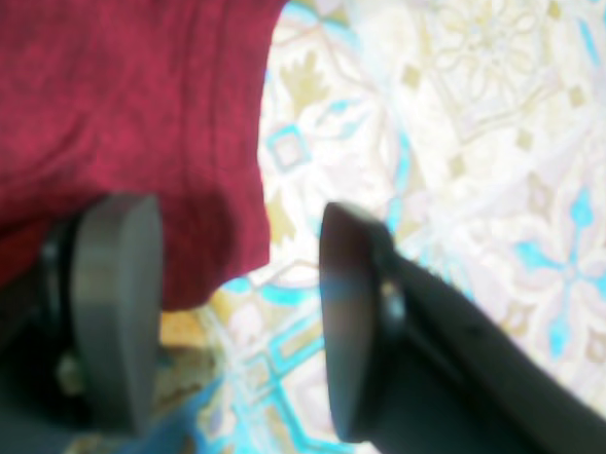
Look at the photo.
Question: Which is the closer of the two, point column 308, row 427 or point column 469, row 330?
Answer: Point column 469, row 330

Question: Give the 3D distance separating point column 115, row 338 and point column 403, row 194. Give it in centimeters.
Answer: ~12.6 cm

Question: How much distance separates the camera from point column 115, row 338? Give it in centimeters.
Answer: ~8.0 cm

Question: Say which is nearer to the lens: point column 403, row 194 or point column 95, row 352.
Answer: Point column 95, row 352

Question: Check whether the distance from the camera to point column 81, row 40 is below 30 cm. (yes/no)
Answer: Yes

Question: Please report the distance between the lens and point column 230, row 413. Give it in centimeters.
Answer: ~15.2 cm

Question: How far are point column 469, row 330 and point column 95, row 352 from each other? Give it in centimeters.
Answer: ~5.4 cm

